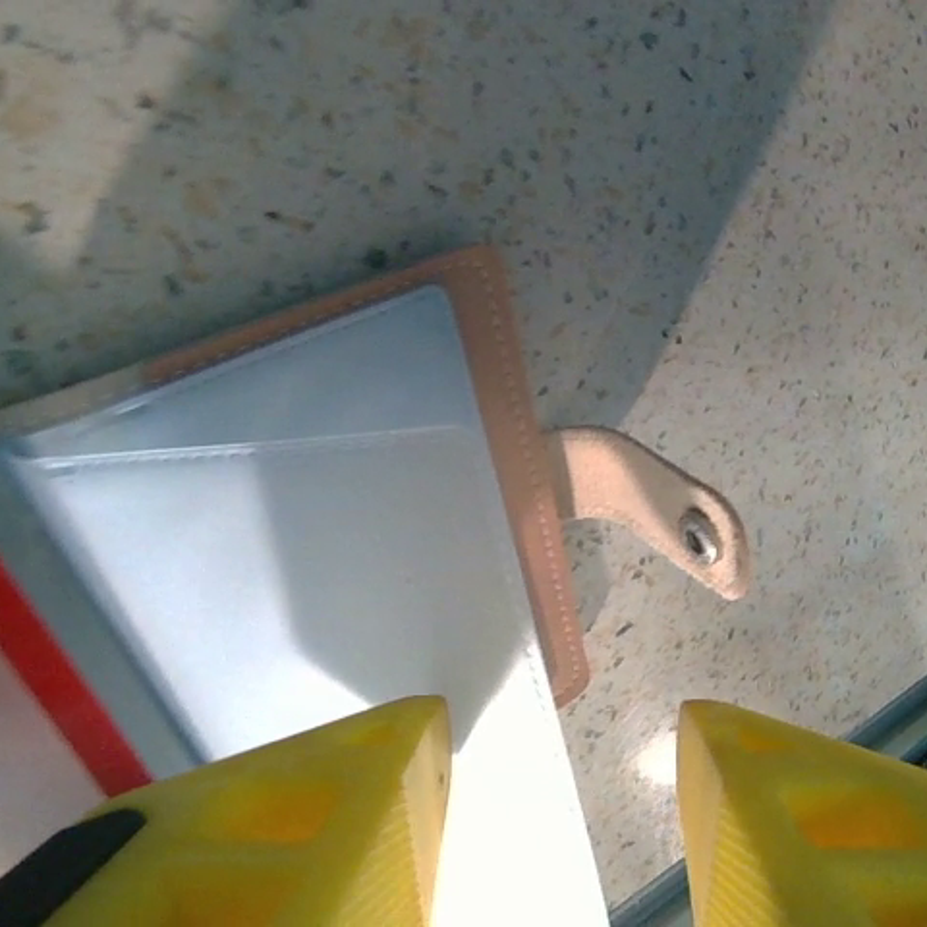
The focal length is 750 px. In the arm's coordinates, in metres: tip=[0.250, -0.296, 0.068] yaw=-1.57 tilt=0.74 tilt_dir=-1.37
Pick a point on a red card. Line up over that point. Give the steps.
Red card: pixel (22, 647)
Where the gripper would land: (383, 600)
Error right in the image ~ -0.049 m
Error up in the image ~ 0.011 m, after correcting for the viewing angle (in raw pixels, the point is below the landing spot)
Image right, in the arm's axes = (cos(yaw), sin(yaw)) = (cos(-1.57), sin(-1.57)) = (0.001, -1.000)
Image up, in the arm's axes = (-sin(yaw), cos(yaw)) = (1.000, 0.001)
Move = error right * image right + error up * image up = -0.049 * (0.001, -1.000) + 0.011 * (1.000, 0.001) = (0.011, 0.049) m
New position = tip + move = (0.250, -0.296) + (0.011, 0.049) = (0.261, -0.247) m
Distance to move = sqrt(0.011**2 + 0.049**2) = 0.050 m
Lined up to begin with (within 0.02 m)? 0.050 >= 0.02, so no
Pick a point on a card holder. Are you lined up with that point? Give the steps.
Card holder: pixel (284, 485)
Where the gripper would land: (383, 600)
Error right in the image ~ -0.014 m
Error up in the image ~ 0.024 m
Image right, in the arm's axes = (cos(yaw), sin(yaw)) = (cos(-1.57), sin(-1.57)) = (0.001, -1.000)
Image up, in the arm's axes = (-sin(yaw), cos(yaw)) = (1.000, 0.001)
Move = error right * image right + error up * image up = -0.014 * (0.001, -1.000) + 0.024 * (1.000, 0.001) = (0.024, 0.014) m
New position = tip + move = (0.250, -0.296) + (0.024, 0.014) = (0.274, -0.282) m
Distance to move = sqrt(0.024**2 + 0.014**2) = 0.028 m
Lined up (within 0.02 m)? 0.028 >= 0.02, so no
